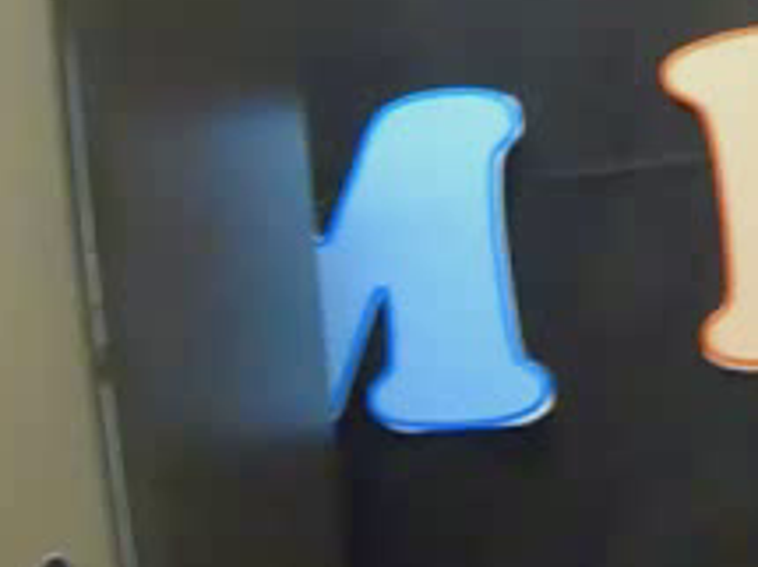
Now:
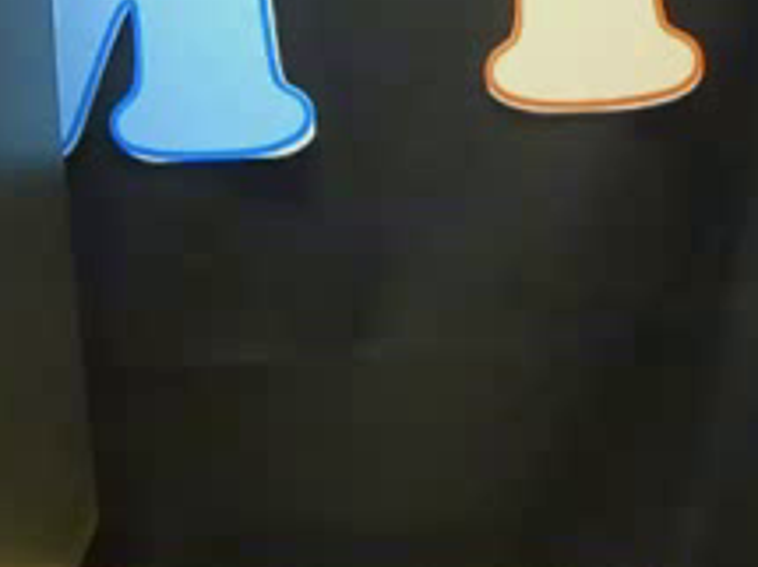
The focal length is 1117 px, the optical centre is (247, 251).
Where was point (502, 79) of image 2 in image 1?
[718, 342]
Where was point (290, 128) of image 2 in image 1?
[531, 398]
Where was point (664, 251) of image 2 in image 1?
out of view
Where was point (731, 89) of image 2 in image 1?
out of view
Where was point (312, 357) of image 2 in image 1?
out of view
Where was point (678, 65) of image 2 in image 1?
out of view
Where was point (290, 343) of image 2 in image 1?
out of view
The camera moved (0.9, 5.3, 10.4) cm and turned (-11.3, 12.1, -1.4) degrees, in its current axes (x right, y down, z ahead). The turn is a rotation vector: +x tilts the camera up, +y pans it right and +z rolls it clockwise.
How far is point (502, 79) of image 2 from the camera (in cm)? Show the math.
Same point in image 1: (718, 342)
Lens distortion: too large to triangulate
Depth: about 77.1 cm
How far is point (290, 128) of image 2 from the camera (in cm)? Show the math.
Same point in image 1: (531, 398)
Lens distortion: too large to triangulate
Depth: about 79.0 cm
